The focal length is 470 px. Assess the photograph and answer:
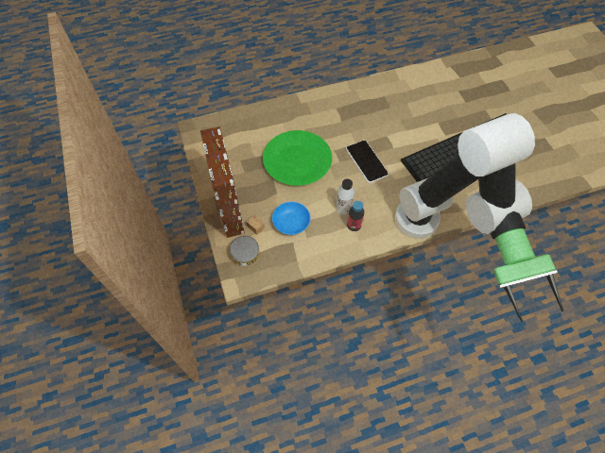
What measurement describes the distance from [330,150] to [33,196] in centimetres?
158.1

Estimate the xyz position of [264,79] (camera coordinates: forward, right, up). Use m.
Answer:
(2.692, -0.217, 0.834)

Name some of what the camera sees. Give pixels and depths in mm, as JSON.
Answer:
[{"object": "bowl", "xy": [291, 218], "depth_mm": 1442}, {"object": "can", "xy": [244, 250], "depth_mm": 1353}, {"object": "block", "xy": [255, 225], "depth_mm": 1397}, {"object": "bottle", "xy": [345, 197], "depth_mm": 1373}]

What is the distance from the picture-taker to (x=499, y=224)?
1090 millimetres

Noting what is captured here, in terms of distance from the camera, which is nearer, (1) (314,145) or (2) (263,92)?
(1) (314,145)

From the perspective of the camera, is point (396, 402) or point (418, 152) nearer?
point (418, 152)

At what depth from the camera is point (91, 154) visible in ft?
3.745

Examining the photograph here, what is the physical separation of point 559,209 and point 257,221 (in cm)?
162.0

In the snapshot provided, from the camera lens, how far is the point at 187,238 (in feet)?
7.170

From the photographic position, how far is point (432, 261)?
2132 mm

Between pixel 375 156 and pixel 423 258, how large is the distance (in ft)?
2.493

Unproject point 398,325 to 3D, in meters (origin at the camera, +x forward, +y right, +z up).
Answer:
(1.987, 0.402, -0.414)

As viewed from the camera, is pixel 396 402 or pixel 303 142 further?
pixel 396 402

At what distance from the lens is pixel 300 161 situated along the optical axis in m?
1.548

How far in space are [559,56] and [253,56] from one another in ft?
5.373

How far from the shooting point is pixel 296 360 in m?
1.911

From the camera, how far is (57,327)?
197.6 cm

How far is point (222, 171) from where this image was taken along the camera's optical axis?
120.1cm
